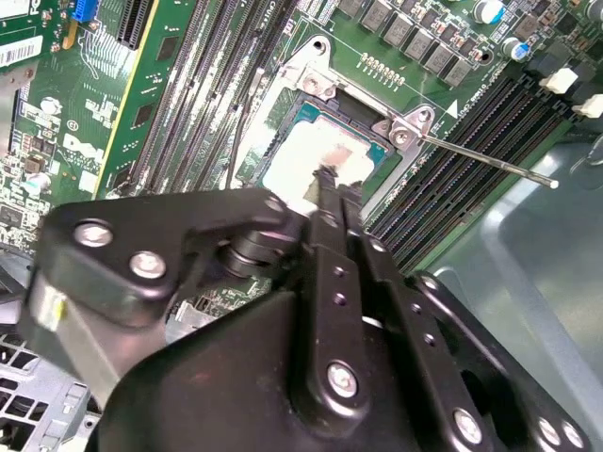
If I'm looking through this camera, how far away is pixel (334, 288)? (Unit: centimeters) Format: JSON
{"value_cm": 8.5}

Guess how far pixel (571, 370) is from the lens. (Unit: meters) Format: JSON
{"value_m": 0.131}

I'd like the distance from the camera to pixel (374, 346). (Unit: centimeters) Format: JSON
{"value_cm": 8.4}

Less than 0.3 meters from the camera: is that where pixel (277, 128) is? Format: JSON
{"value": true}

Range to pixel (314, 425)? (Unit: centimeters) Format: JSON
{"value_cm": 5.8}

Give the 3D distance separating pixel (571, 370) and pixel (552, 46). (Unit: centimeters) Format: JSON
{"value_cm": 12.3}

